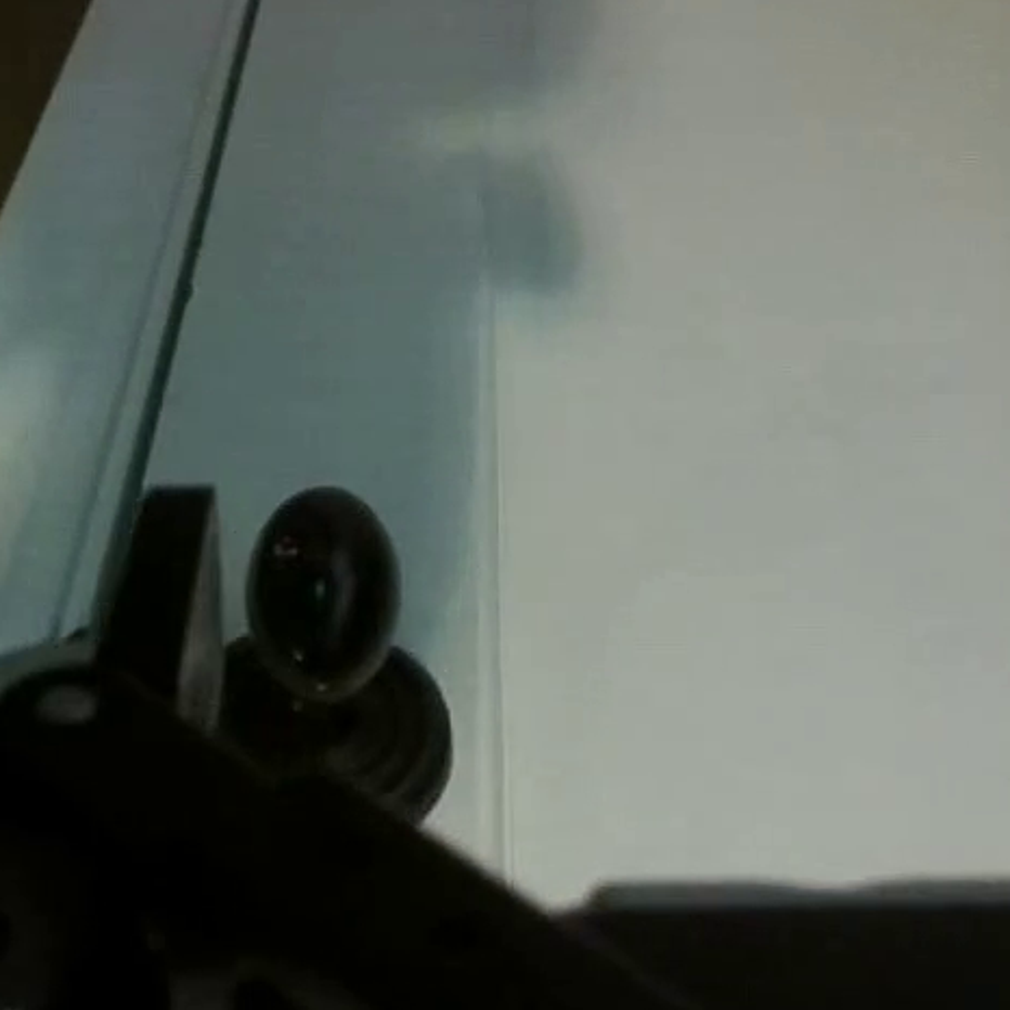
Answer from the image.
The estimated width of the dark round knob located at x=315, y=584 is 3 centimeters.
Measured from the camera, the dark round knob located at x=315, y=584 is 34 centimeters away.
